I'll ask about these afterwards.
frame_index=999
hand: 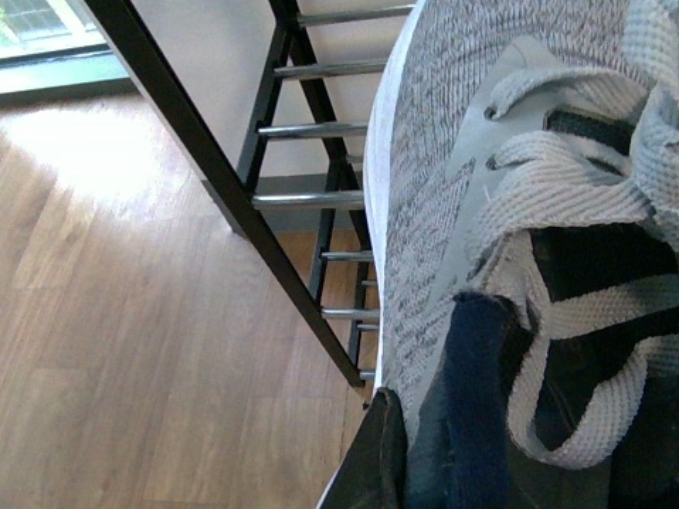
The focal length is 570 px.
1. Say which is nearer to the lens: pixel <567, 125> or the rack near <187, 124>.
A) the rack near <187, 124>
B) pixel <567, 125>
B
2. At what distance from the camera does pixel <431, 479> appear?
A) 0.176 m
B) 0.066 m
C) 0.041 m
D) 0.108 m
B
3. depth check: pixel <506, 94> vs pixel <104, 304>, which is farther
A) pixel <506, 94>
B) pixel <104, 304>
B
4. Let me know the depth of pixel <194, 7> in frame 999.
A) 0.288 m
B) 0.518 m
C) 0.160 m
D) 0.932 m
B
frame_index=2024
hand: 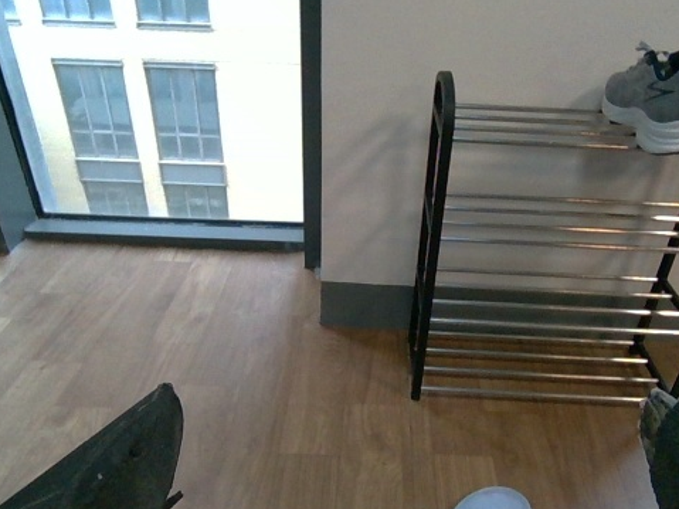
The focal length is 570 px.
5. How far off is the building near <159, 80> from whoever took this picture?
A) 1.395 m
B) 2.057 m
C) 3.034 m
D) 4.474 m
A
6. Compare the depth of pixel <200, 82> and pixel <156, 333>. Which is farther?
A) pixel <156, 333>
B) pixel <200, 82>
B
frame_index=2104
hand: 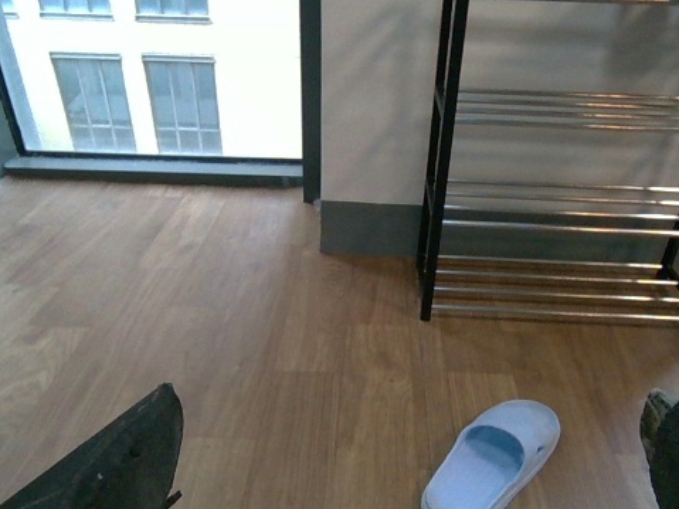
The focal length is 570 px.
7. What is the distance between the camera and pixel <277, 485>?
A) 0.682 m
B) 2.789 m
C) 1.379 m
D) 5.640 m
A
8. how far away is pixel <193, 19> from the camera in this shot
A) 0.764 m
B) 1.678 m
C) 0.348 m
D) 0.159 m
B
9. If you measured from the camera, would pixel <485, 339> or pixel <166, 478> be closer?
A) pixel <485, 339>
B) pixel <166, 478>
B
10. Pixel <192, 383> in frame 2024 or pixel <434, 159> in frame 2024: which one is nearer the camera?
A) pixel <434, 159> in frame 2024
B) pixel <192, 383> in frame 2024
A
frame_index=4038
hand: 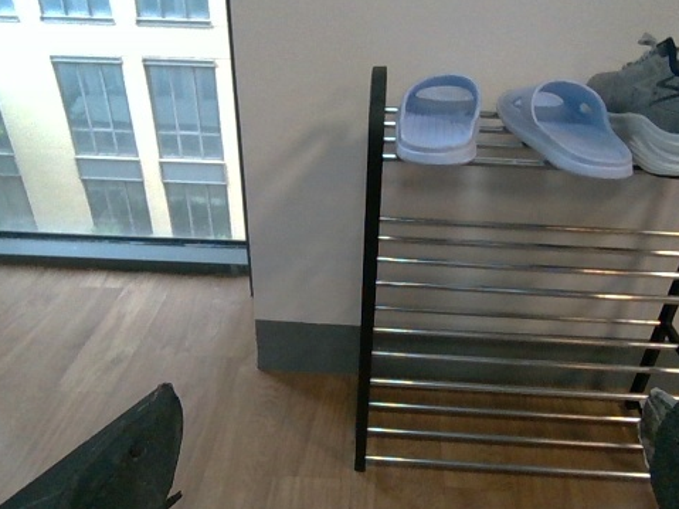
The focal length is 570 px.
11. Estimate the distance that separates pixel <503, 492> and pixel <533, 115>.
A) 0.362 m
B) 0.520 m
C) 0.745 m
B
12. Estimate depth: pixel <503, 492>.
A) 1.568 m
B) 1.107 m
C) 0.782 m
C
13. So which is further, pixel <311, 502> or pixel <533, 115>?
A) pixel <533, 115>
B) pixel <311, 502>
B
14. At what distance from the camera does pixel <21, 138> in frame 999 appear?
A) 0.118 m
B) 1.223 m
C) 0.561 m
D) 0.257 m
B
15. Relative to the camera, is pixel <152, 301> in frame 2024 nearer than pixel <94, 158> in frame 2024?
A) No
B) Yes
B
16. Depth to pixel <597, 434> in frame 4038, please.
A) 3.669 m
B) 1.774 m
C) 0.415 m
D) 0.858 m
D
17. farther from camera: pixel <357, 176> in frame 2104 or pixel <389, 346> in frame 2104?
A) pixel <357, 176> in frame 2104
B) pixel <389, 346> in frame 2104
A
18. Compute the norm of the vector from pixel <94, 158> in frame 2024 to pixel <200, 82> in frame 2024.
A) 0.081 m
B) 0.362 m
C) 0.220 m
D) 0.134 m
B
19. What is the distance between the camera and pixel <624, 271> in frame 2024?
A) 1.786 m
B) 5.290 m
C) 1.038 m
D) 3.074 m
C
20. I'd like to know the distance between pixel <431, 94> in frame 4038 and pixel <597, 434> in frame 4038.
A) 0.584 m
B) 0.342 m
A
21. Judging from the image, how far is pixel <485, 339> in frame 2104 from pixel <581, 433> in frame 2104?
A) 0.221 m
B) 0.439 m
A
